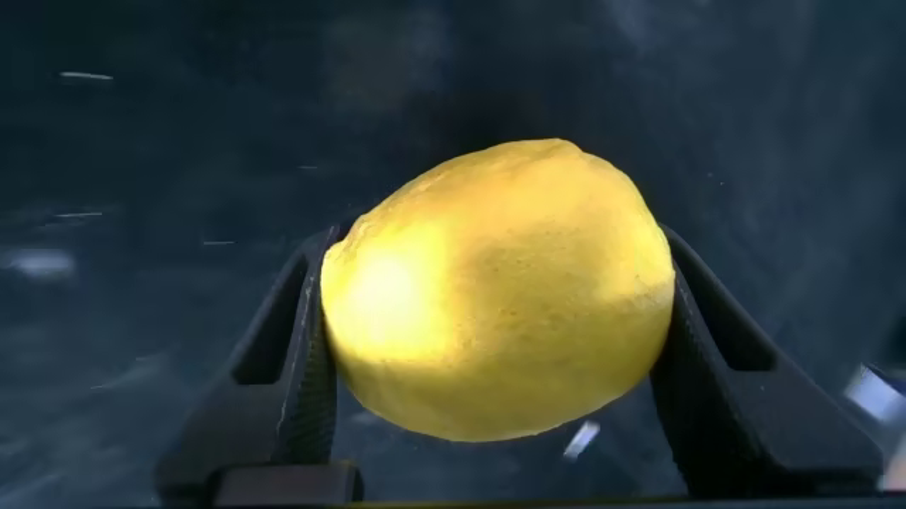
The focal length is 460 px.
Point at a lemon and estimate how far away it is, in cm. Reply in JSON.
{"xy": [499, 276], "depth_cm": 7.5}
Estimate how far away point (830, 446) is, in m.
0.063
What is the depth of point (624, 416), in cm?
21.9
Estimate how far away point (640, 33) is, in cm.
18.9
